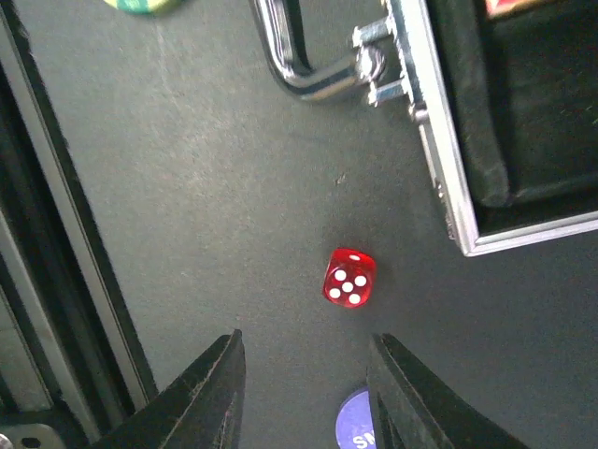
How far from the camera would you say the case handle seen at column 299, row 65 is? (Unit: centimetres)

11.5 centimetres

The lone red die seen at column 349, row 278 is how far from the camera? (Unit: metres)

0.122 metres

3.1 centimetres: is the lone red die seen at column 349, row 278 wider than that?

no

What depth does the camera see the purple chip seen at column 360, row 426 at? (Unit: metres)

0.152 metres

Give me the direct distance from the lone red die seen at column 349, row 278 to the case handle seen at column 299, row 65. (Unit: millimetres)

70 millimetres

